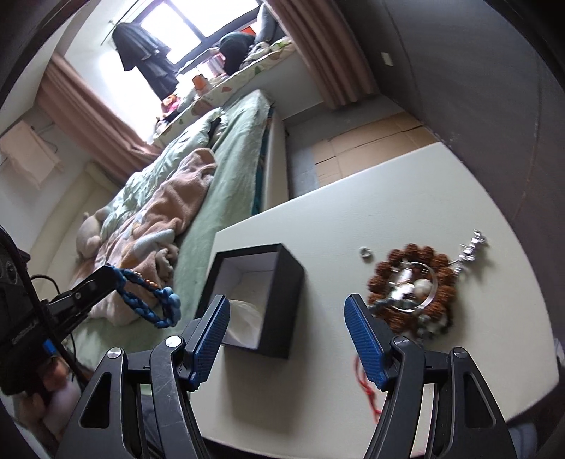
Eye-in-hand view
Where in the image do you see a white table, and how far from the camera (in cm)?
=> [405, 183], 25 centimetres
